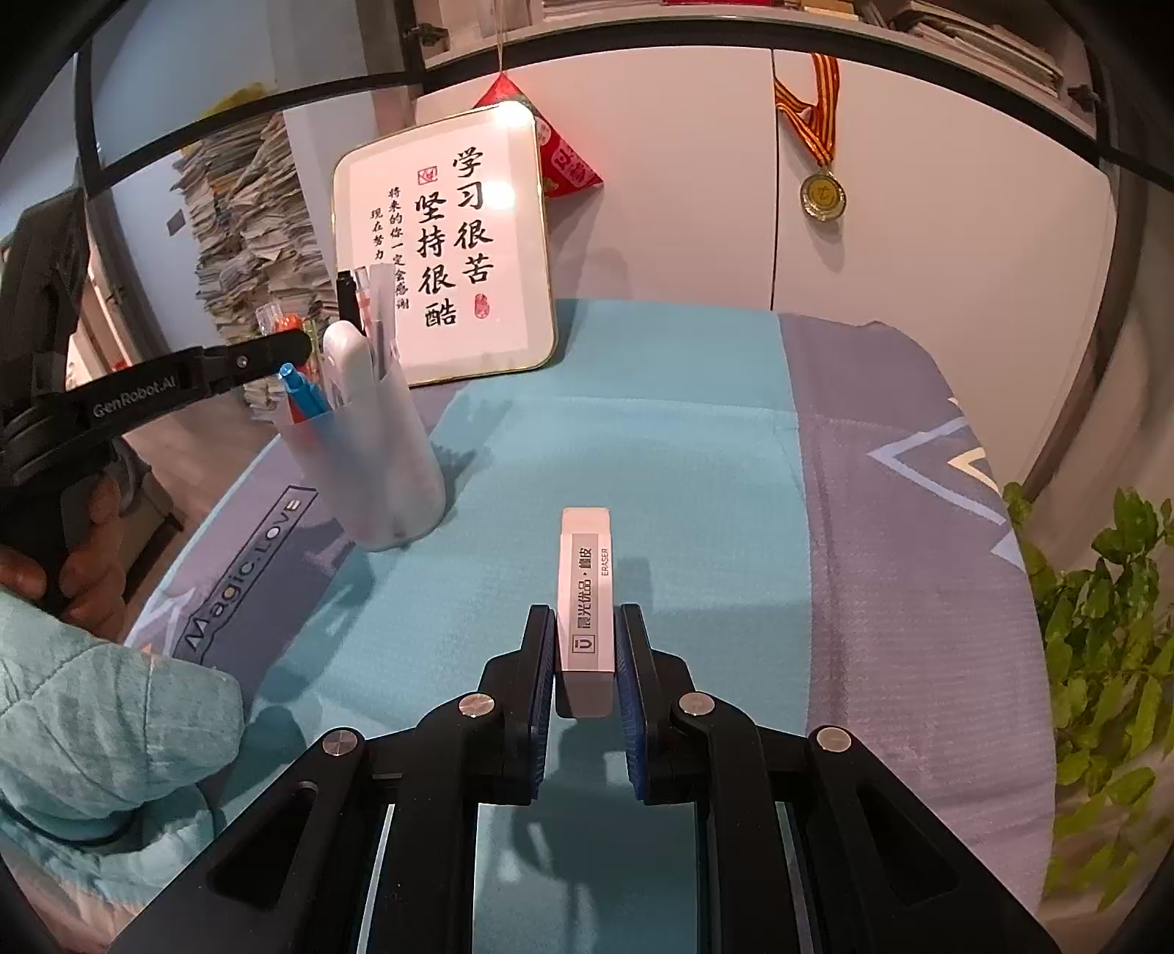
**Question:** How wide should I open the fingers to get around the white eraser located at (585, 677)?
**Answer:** The white eraser located at (585, 677) has a width of 1.5 cm.

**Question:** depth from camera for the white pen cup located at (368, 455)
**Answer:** In camera coordinates, the white pen cup located at (368, 455) has a depth of 20.0 cm.

